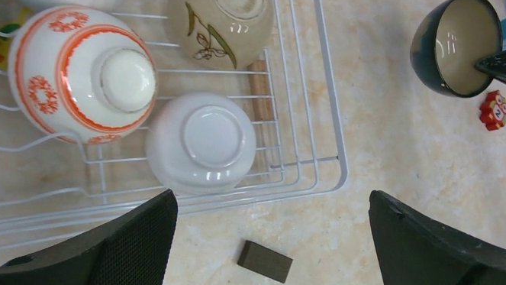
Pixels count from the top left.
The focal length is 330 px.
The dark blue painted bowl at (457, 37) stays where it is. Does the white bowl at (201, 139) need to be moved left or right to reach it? Right
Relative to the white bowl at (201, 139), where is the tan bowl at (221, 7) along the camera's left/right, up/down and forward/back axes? Right 15 millimetres, up 126 millimetres, forward 17 millimetres
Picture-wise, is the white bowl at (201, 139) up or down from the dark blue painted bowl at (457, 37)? Down
